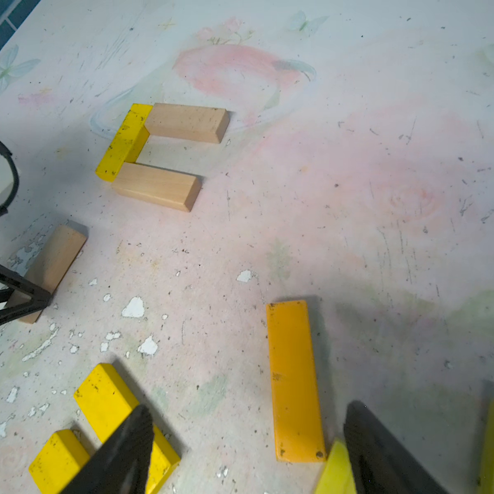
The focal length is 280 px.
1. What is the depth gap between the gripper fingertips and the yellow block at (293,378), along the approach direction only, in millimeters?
approximately 65 millimeters
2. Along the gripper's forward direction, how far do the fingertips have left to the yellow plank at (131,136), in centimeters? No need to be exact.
approximately 26 centimeters
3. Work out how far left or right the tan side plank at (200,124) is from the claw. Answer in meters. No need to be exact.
left 0.04 meters
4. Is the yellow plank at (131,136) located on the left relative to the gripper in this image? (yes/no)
yes
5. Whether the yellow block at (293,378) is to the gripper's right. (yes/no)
yes
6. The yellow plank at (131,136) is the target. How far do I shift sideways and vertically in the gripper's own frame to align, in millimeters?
left 121 millimeters; up 60 millimeters
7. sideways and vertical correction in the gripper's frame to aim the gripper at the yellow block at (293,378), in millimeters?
right 33 millimeters; down 59 millimeters
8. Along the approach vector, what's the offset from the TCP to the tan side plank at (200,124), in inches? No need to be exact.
approximately 10 inches
